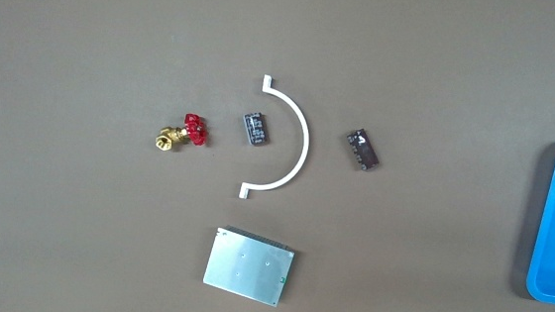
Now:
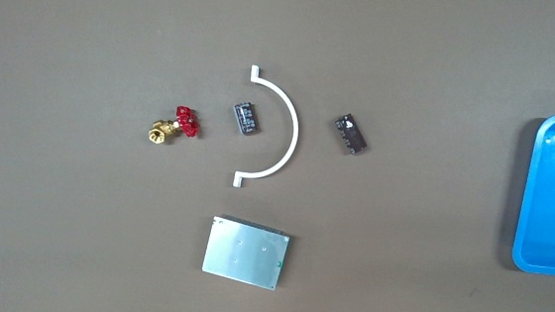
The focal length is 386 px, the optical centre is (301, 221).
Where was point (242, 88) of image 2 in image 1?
[253, 98]
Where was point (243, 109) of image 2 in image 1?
[253, 119]
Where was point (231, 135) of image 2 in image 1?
[239, 145]
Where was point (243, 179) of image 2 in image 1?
[249, 191]
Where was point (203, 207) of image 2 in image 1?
[207, 217]
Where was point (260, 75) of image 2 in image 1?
[272, 86]
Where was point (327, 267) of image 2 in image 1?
[332, 286]
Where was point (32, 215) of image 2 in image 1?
[34, 217]
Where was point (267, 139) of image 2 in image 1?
[276, 150]
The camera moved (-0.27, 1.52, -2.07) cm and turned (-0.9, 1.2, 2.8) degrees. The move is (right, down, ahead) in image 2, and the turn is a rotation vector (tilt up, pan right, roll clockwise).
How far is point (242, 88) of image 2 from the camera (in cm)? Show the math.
Same point in image 1: (253, 98)
Lens distortion: small
With the camera's turn undone = (253, 98) rotated by (0.9, -1.2, -2.8) degrees = (238, 94)
Disparity in y = 94 − 88 = 6 px, too small to triangulate
Estimated depth ≈ 63.8 cm
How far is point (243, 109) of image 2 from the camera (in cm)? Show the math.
Same point in image 1: (253, 119)
Lens distortion: small
With the camera's turn undone = (253, 119) rotated by (0.9, -1.2, -2.8) degrees = (239, 115)
Disparity in y = 115 − 109 = 6 px, too small to triangulate
Estimated depth ≈ 61.9 cm
